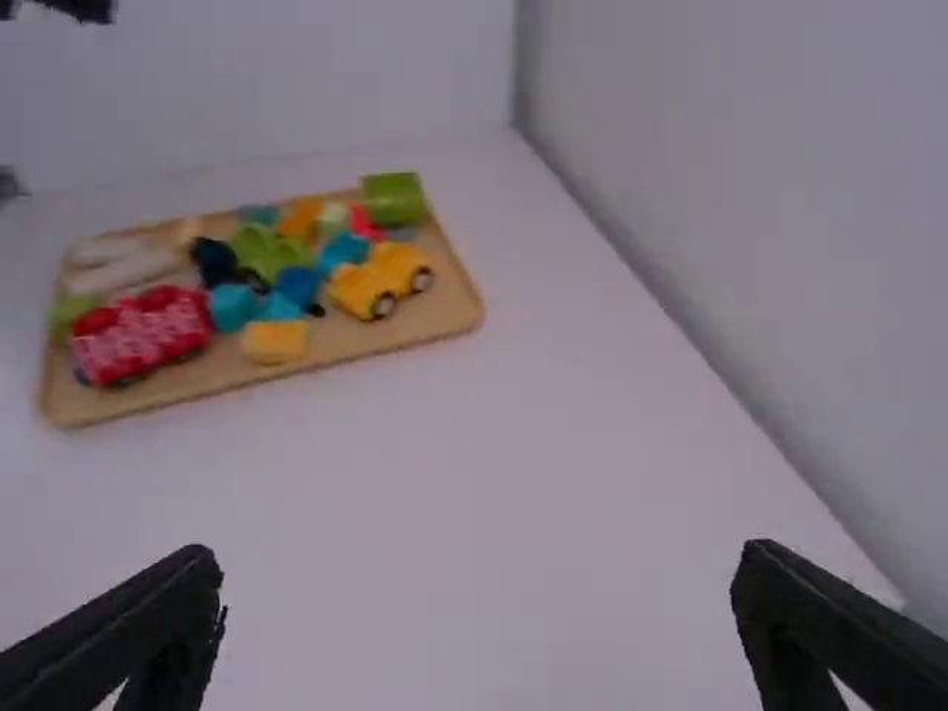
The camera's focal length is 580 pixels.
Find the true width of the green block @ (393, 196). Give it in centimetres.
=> 6.4 centimeters
